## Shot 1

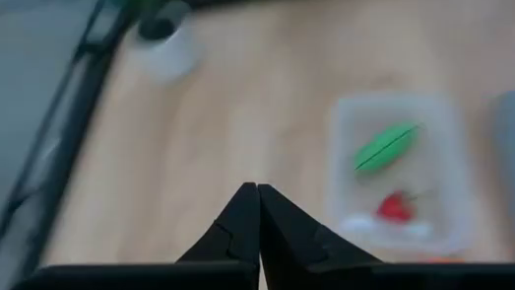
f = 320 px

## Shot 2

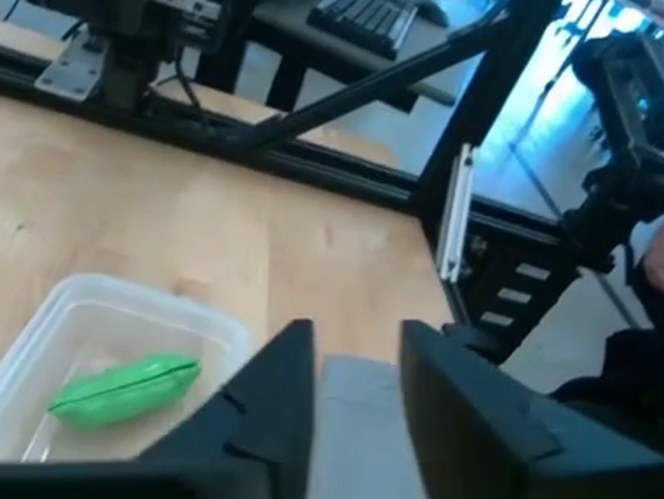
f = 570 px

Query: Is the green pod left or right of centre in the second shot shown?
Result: left
